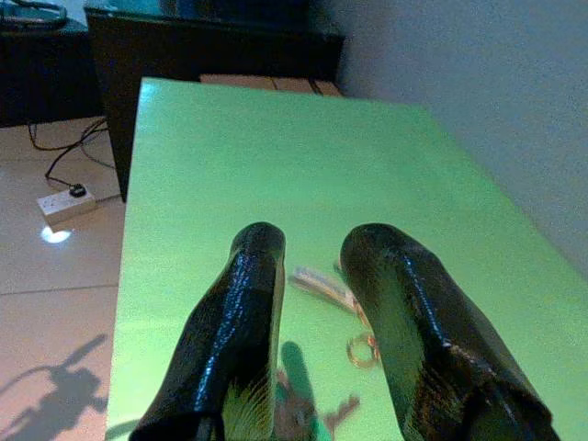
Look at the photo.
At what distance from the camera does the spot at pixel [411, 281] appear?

Its depth is about 7.0 cm.

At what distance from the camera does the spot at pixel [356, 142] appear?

Its depth is about 49.4 cm.

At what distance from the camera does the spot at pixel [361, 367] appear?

Its depth is about 26.1 cm.

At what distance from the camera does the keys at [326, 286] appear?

Its depth is about 29.8 cm.

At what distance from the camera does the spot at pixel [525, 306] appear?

Its depth is about 33.6 cm.

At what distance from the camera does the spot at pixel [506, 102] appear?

Its depth is about 46.1 cm.

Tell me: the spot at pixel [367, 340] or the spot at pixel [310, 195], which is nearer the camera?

The spot at pixel [367, 340], I think.

